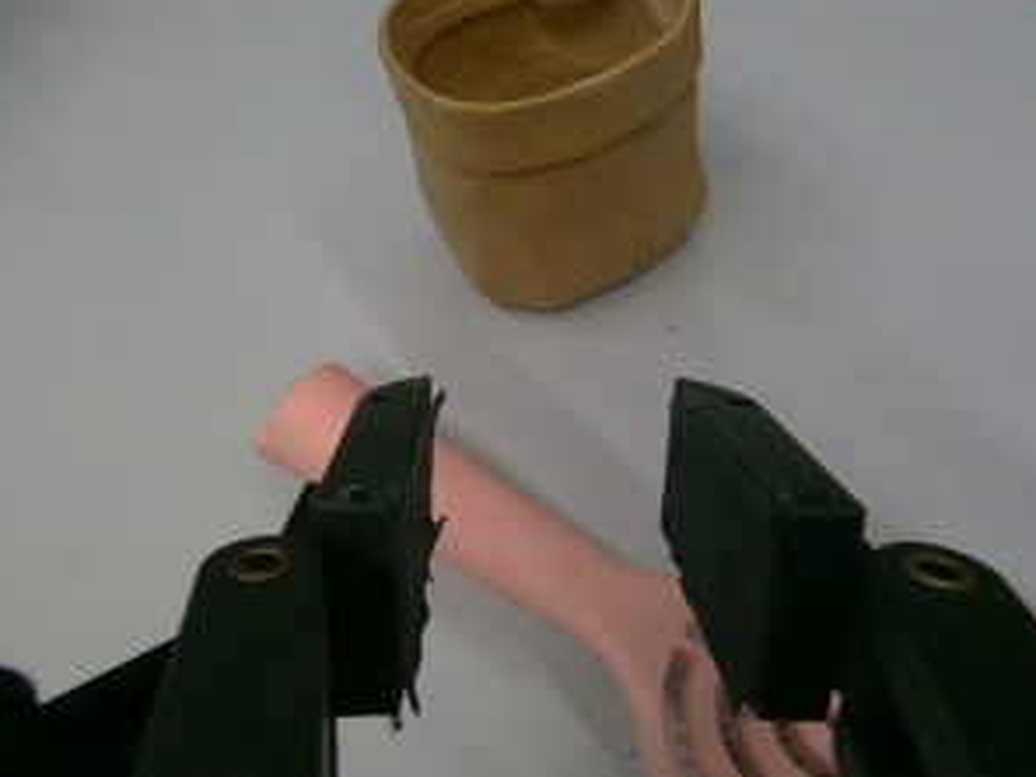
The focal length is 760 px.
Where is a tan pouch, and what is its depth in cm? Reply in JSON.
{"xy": [498, 110], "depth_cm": 16.5}
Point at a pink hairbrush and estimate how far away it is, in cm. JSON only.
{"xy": [736, 757], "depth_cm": 13.9}
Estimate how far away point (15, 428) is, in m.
0.24
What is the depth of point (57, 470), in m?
0.23
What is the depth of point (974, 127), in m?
0.24
